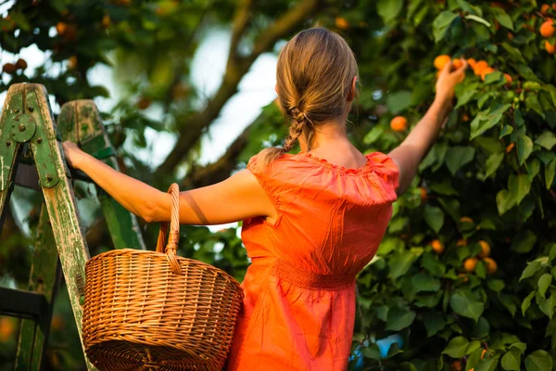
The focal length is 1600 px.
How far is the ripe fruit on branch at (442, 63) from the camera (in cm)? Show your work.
Endpoints: (448, 55), (436, 69)
True size ≈ 6.8 cm
Apparent size = √((448 - 436)² + (69 - 55)²) = 18 px
Distance from the camera = focal length · true size / apparent size = 1600 · 6.8 / 18 = 604.4 cm
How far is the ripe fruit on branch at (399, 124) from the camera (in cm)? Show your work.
Endpoints: (390, 123), (407, 123)
True size ≈ 6.5 cm
Apparent size = 407 - 390 = 17 px
Distance from the camera = focal length · true size / apparent size = 1600 · 6.5 / 17 = 611.8 cm
